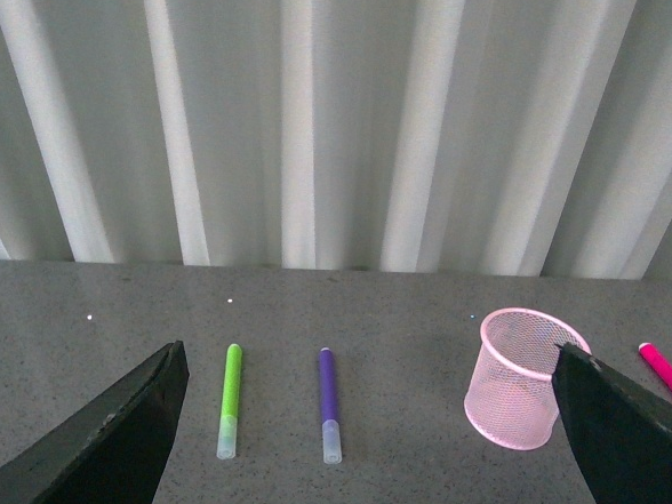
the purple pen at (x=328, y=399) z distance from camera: 0.44 m
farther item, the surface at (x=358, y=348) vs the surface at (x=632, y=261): The surface at (x=632, y=261)
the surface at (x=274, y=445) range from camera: 0.40 m
